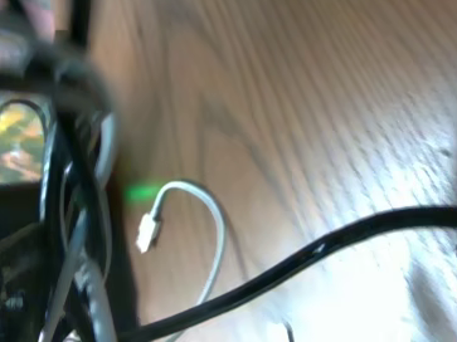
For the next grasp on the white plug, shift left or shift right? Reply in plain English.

The white plug is positioned to the gripper's left.

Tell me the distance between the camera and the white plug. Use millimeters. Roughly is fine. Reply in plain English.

The range from the camera to the white plug is 296 mm.

